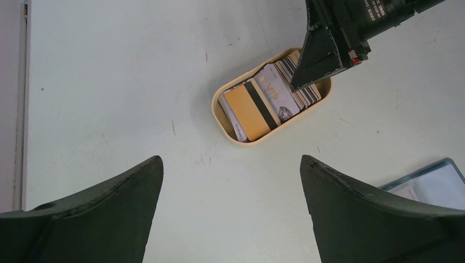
### Which direction and how far sideways to align the fingertips with the card holder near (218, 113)?
2.2 centimeters to the left

### I need the approach-axis distance from the fingertips to the card holder.
around 17.5 centimeters

